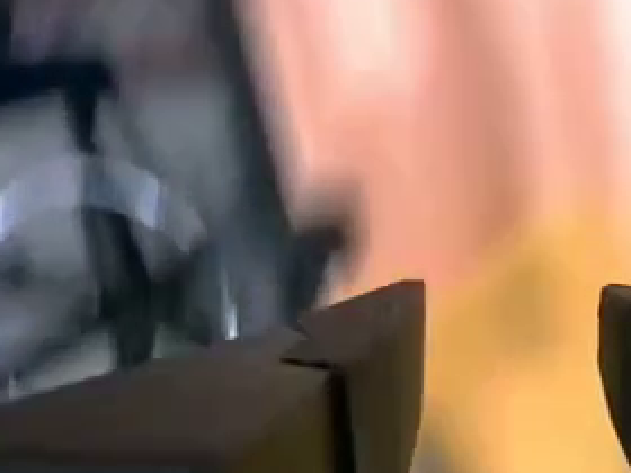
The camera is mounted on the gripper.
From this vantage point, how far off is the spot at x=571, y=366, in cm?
About 22.9 centimeters

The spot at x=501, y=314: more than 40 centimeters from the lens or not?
No

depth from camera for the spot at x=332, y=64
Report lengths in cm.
About 23.4 centimeters

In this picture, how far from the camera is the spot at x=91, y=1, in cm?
About 26.3 centimeters

